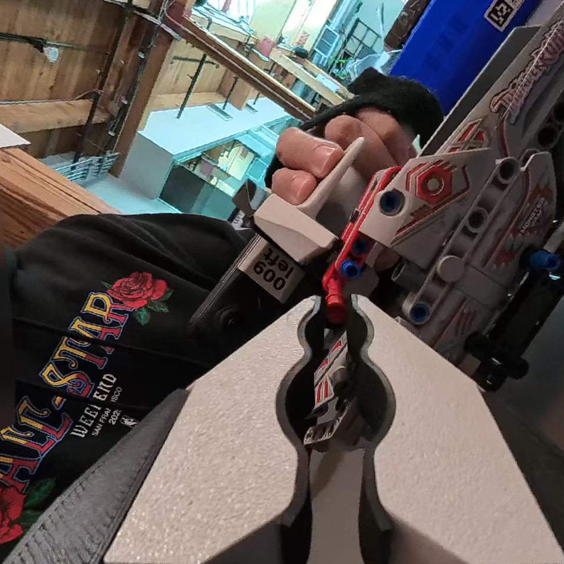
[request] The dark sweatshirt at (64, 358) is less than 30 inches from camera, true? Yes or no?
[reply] Yes
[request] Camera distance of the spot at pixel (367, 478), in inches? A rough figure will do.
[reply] 3 inches
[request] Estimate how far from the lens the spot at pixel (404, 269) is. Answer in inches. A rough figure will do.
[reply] 6 inches
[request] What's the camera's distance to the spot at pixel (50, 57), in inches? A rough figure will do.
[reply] 180 inches
